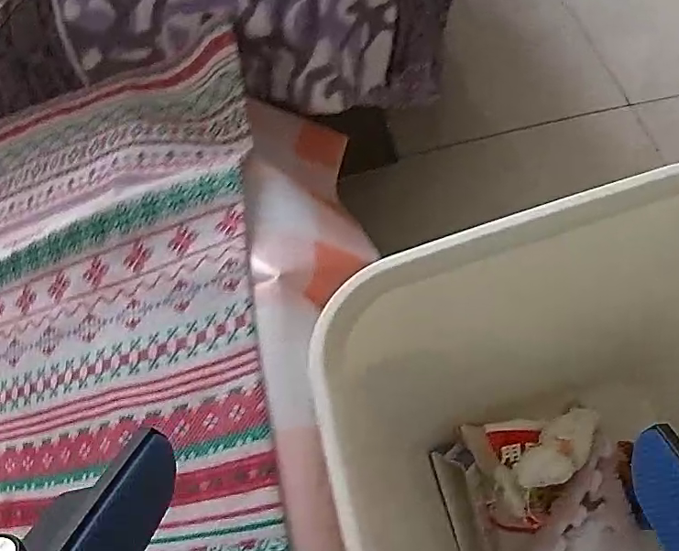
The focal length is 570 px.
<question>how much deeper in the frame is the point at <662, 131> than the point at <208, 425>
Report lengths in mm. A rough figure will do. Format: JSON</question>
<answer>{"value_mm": 303}</answer>
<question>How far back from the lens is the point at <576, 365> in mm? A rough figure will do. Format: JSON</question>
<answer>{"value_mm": 347}</answer>
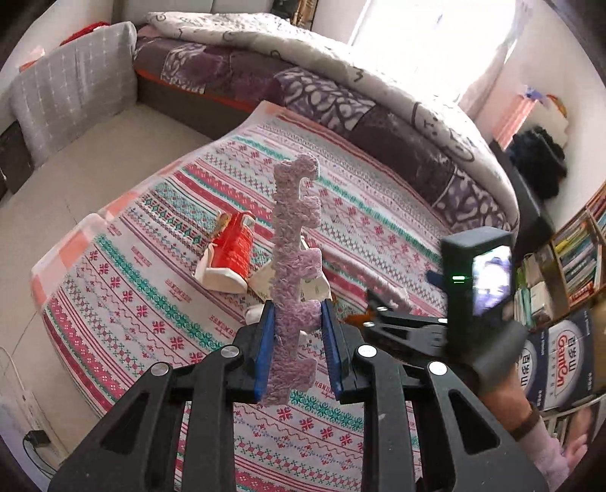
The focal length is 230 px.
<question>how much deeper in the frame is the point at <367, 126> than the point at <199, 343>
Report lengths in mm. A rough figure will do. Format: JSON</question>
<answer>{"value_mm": 259}</answer>
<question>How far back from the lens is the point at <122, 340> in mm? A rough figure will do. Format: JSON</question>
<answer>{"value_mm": 196}</answer>
